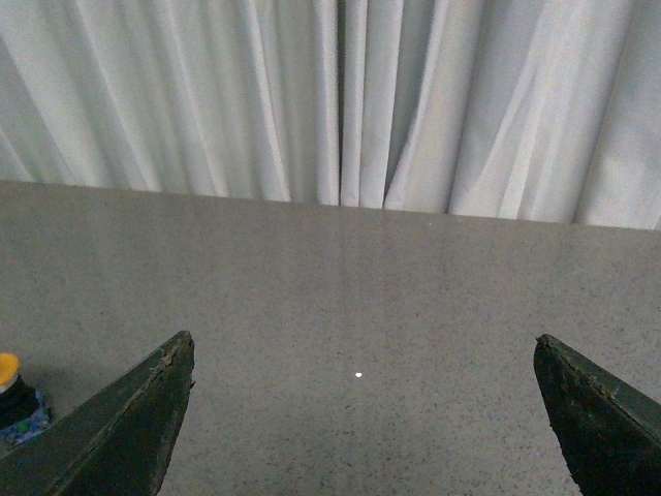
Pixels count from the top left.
From where the picture was taken, the yellow button is about 313 millimetres away.
For a straight-on approach to the yellow button, shift the end effector 256 millimetres left and 166 millimetres down.
